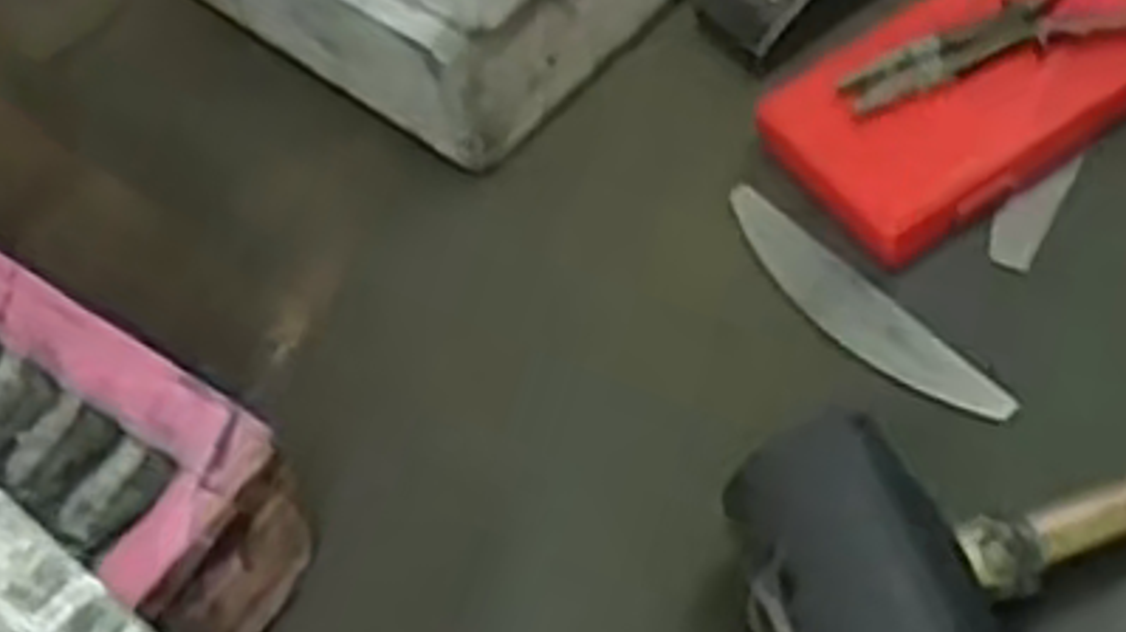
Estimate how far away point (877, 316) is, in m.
0.703
